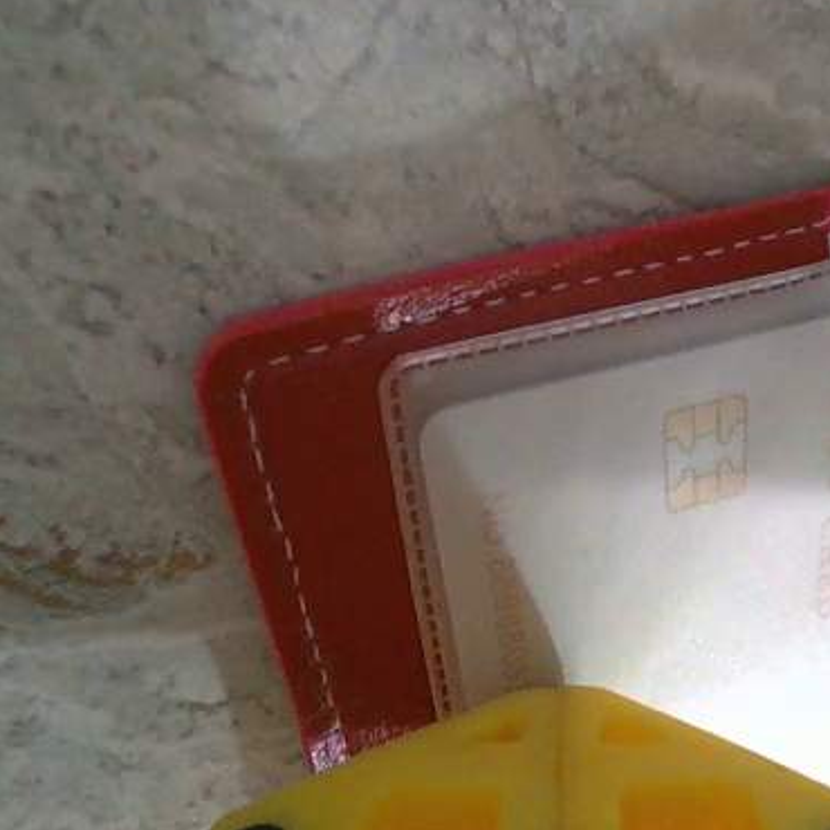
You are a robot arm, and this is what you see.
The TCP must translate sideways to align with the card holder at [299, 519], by 2.2 centimetres left.
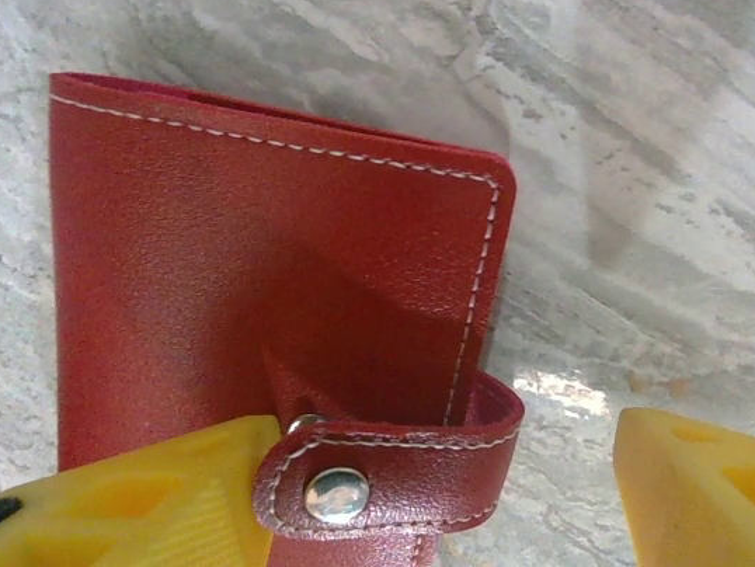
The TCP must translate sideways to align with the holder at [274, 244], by 2.7 centimetres left.
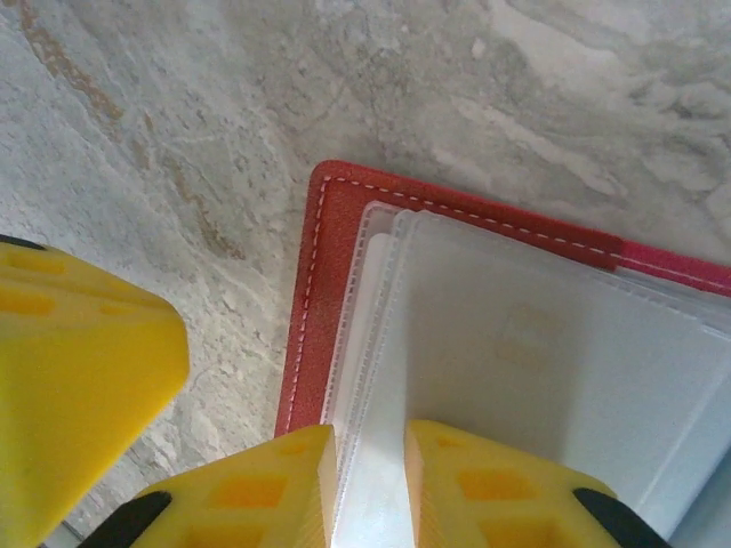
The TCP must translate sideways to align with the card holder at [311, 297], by 1.4 centimetres left.
